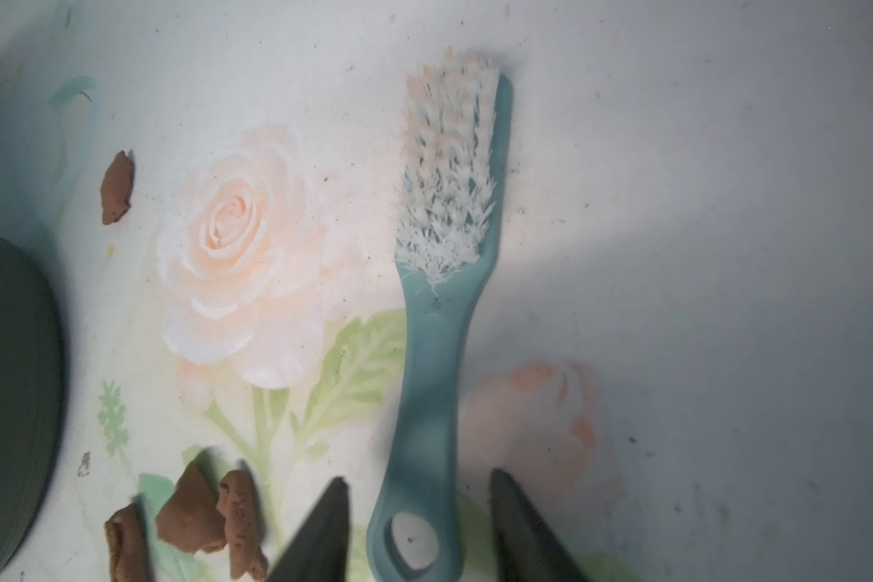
According to the wrist camera, the pale blue scrub brush at 457,132 sits relative to the claw's center line at nine centimetres up.
Measured along the approach axis, the fingertips are short of the pale blue scrub brush at 457,132 by six centimetres.
With the gripper as reference, the pale blue scrub brush at 457,132 sits to the right.
